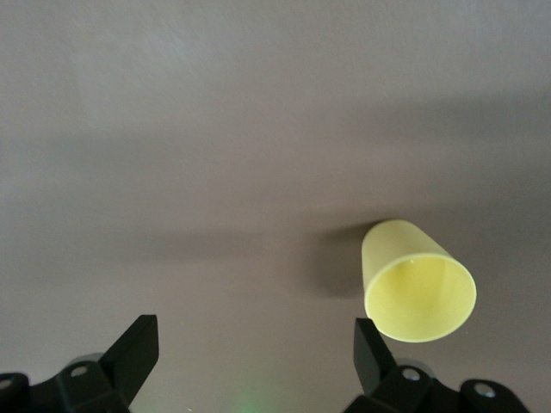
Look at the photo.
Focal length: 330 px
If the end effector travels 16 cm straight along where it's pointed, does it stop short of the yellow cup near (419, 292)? No
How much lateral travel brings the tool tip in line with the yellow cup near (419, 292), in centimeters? The TCP must translate sideways to align with the yellow cup near (419, 292), by 13.0 cm to the right.
